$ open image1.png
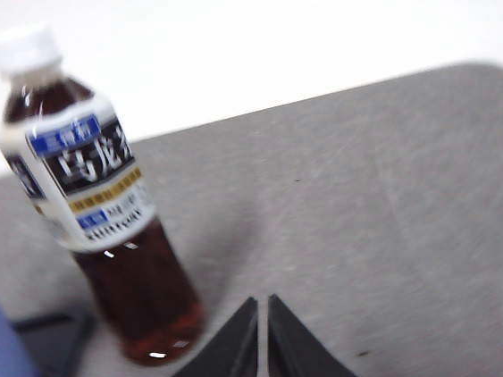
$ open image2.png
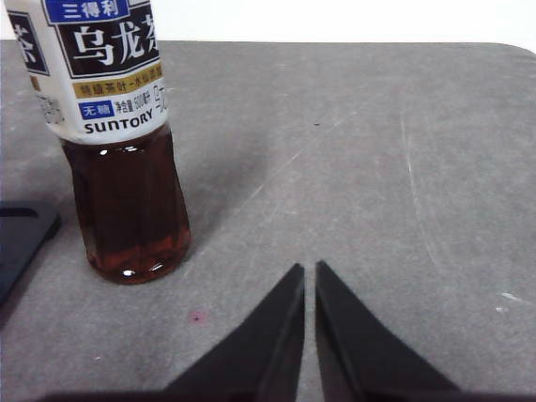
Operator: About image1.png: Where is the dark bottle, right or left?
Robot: Left
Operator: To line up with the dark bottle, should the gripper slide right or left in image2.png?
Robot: Left
